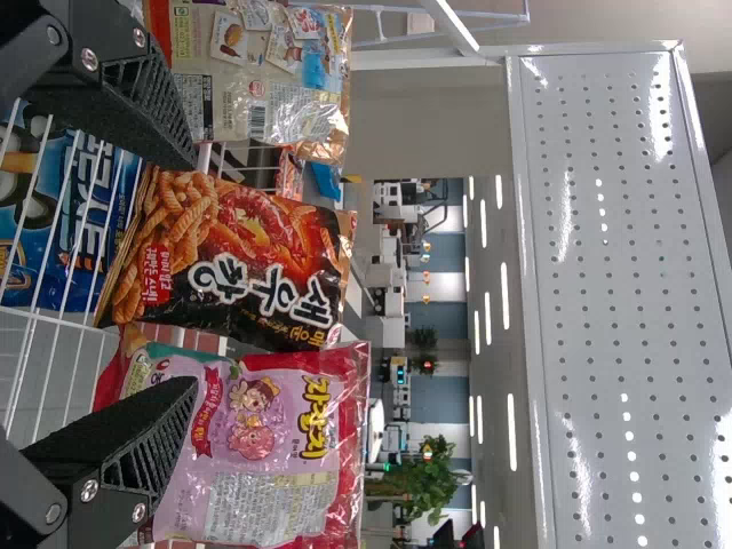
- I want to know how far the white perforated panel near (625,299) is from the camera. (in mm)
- around 411 mm
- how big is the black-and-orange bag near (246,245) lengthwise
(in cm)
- around 18.1 cm
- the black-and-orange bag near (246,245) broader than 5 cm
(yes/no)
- yes
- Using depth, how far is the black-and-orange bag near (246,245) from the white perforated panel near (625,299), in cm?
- around 34.1 cm
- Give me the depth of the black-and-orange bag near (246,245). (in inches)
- around 14.6 in
